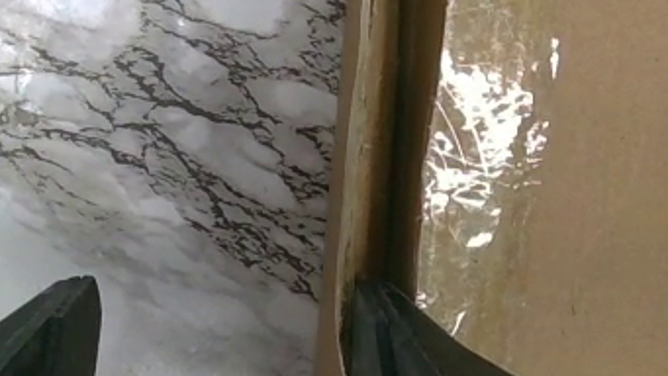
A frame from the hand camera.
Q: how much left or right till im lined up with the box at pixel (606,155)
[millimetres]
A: 71 mm right, more or less.
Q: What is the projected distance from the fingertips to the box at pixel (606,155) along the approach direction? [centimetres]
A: 1.6 cm ahead.
